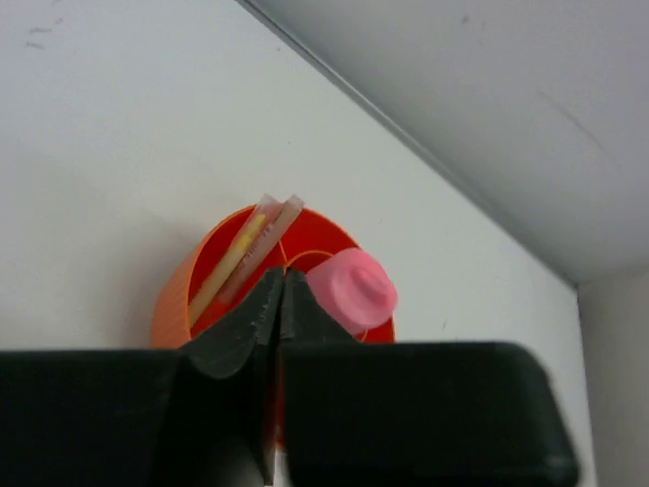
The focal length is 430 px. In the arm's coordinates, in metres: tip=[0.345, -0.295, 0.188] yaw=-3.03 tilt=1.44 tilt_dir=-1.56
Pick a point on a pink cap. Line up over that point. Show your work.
Pink cap: at (349, 284)
Going straight down, the gripper lands at: (118, 375)
Gap right in the picture ≈ 0.060 m
Gap up in the picture ≈ 0.024 m
Picture right, in the arm's axes = (cos(yaw), sin(yaw)) = (cos(-3.03), sin(-3.03)) = (-0.994, -0.111)
Picture up, in the arm's axes = (-sin(yaw), cos(yaw)) = (0.111, -0.994)
Move = gap right * picture right + gap up * picture up = 0.060 * (-0.994, -0.111) + 0.024 * (0.111, -0.994) = (-0.057, -0.031) m
New position = tip + move = (0.345, -0.295) + (-0.057, -0.031) = (0.288, -0.326) m
Distance to move = sqrt((-0.057)^2 + (-0.031)^2) = 0.065 m
Lined up already (within 0.02 m)? 0.065 >= 0.02, so no
